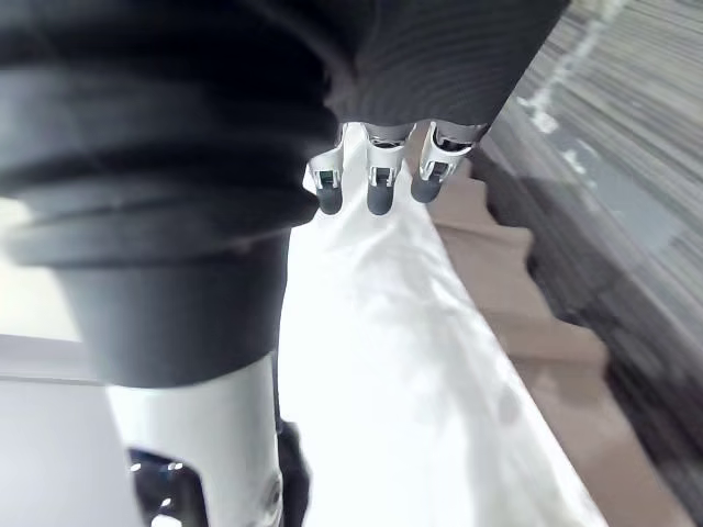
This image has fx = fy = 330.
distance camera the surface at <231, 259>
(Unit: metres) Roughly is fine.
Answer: About 0.06 metres
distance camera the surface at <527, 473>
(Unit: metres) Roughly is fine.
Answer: About 0.25 metres
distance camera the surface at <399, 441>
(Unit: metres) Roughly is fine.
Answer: About 0.26 metres
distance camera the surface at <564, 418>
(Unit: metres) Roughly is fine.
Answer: About 0.31 metres
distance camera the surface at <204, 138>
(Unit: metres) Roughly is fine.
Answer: About 0.05 metres
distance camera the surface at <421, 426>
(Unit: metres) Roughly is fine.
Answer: About 0.27 metres
